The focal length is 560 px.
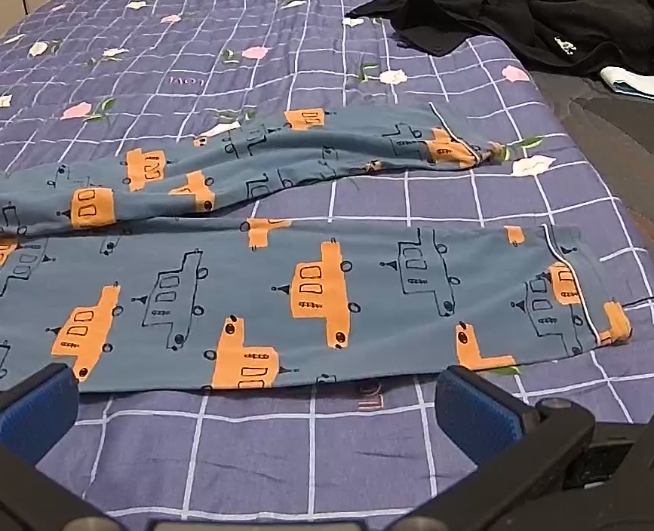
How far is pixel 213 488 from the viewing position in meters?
0.287

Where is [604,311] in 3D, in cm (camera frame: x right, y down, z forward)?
(21.2, 3.7, 38.7)

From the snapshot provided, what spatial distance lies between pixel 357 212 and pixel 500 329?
0.170 m

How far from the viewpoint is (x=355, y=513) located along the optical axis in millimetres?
283

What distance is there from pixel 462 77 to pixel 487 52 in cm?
8.1

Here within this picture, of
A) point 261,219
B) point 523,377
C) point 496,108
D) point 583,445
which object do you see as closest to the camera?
point 583,445

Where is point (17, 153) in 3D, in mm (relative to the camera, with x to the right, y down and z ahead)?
(-373, -135, 595)

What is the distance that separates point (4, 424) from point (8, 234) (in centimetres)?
44.0

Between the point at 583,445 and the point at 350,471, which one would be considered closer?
the point at 583,445

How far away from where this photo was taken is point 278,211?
1.591 ft

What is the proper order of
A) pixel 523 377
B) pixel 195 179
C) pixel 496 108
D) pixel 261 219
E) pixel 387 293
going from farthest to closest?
pixel 496 108 → pixel 195 179 → pixel 261 219 → pixel 387 293 → pixel 523 377

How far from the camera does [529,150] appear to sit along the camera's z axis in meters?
0.567

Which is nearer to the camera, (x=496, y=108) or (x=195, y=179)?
(x=195, y=179)

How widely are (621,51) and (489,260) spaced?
2.147 ft

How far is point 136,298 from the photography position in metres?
0.416

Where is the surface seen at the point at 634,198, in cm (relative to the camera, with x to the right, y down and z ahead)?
(36.1, -7.2, 57.9)

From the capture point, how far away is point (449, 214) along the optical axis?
490 millimetres

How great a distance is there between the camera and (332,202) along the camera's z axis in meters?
0.493

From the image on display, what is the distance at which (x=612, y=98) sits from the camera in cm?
78.0

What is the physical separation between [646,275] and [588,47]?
616 millimetres

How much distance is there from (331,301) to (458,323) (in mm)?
93

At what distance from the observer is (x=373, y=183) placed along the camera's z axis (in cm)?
52.0

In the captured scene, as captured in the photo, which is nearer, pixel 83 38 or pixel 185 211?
pixel 185 211
